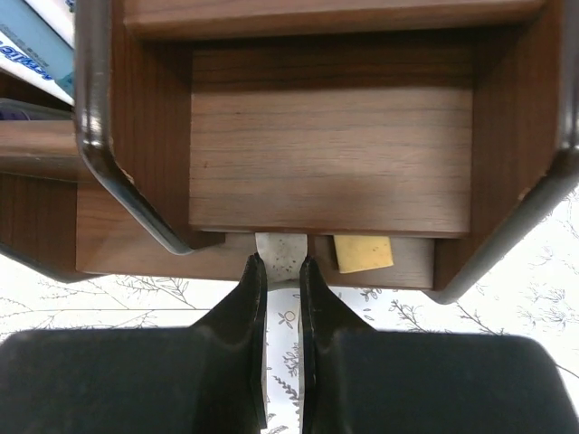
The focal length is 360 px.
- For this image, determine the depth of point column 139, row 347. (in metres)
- The camera sees point column 139, row 347 at a depth of 0.034 m.
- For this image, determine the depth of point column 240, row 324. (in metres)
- The camera sees point column 240, row 324 at a depth of 0.082 m.
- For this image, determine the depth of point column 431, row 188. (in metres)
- The camera sees point column 431, row 188 at a depth of 0.112 m.
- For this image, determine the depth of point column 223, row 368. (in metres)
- The camera sees point column 223, row 368 at a depth of 0.056 m.
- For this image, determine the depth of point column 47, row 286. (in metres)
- The camera sees point column 47, row 286 at a depth of 0.225 m.
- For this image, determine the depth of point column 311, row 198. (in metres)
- The camera sees point column 311, row 198 at a depth of 0.118 m.
